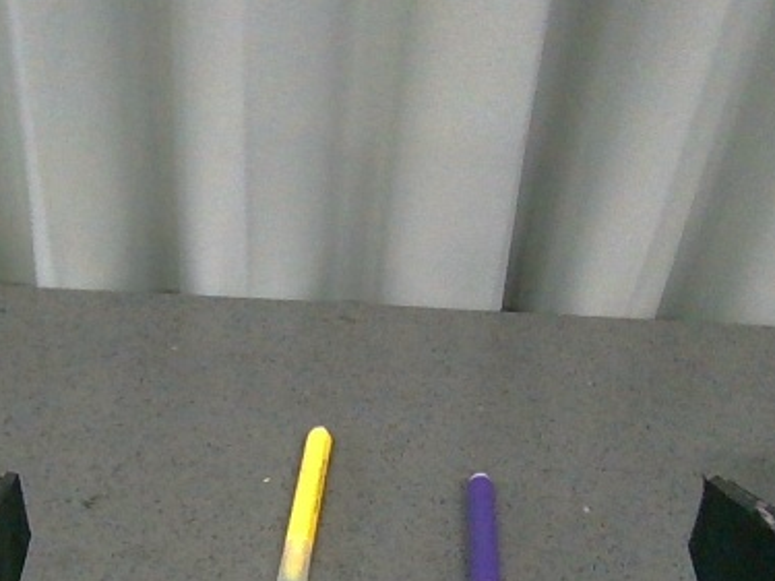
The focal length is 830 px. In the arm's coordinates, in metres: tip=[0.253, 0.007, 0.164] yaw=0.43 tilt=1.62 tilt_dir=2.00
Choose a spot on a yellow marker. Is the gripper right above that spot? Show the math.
Yellow marker: pixel (302, 530)
Going straight down, the gripper lands: below the image
Error right in the image ≈ 0.014 m
Error up in the image ≈ 0.271 m
Image right, in the arm's axes = (cos(yaw), sin(yaw)) = (cos(0.43), sin(0.43)) = (0.909, 0.417)
Image up, in the arm's axes = (-sin(yaw), cos(yaw)) = (-0.417, 0.909)
Move = error right * image right + error up * image up = 0.014 * (0.909, 0.417) + 0.271 * (-0.417, 0.909) = (-0.100, 0.252) m
Goal = tip + move = (0.253, 0.007) + (-0.100, 0.252) = (0.153, 0.259) m
Length of the move = sqrt((-0.100)^2 + 0.252^2) = 0.271 m
Lined up (within 0.02 m)? 0.271 >= 0.02, so no
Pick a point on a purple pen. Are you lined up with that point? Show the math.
Purple pen: pixel (486, 577)
Going straight down, the gripper lands: below the image
Error right in the image ≈ 0.108 m
Error up in the image ≈ 0.240 m
Image right, in the arm's axes = (cos(yaw), sin(yaw)) = (cos(0.43), sin(0.43)) = (0.909, 0.417)
Image up, in the arm's axes = (-sin(yaw), cos(yaw)) = (-0.417, 0.909)
Move = error right * image right + error up * image up = 0.108 * (0.909, 0.417) + 0.240 * (-0.417, 0.909) = (-0.002, 0.263) m
Goal = tip + move = (0.253, 0.007) + (-0.002, 0.263) = (0.251, 0.270) m
Length of the move = sqrt((-0.002)^2 + 0.263^2) = 0.263 m
Lined up (within 0.02 m)? 0.263 >= 0.02, so no
